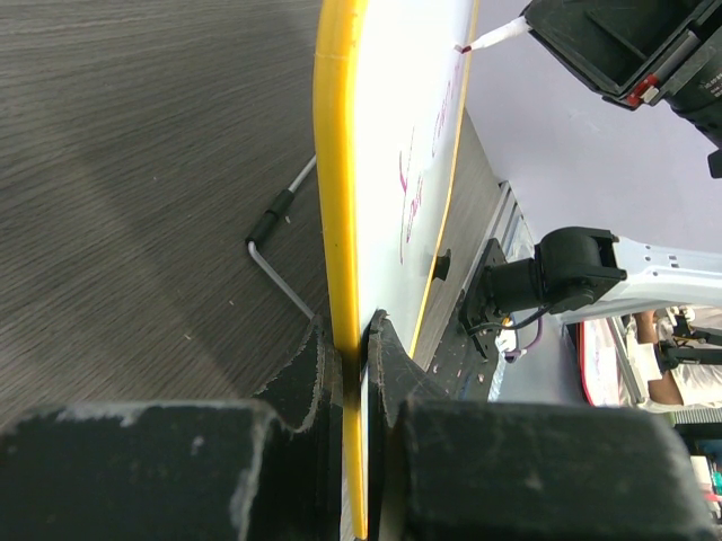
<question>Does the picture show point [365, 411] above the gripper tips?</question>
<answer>No</answer>
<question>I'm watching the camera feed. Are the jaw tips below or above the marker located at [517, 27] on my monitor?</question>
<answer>Below</answer>
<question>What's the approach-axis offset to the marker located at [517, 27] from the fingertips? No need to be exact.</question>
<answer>About 9 in</answer>
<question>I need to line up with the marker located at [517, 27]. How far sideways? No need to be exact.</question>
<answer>Right: 4 in</answer>
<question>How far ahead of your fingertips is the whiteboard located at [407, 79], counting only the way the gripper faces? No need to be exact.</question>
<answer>About 2 in</answer>
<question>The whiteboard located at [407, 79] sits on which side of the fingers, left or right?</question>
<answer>Right</answer>
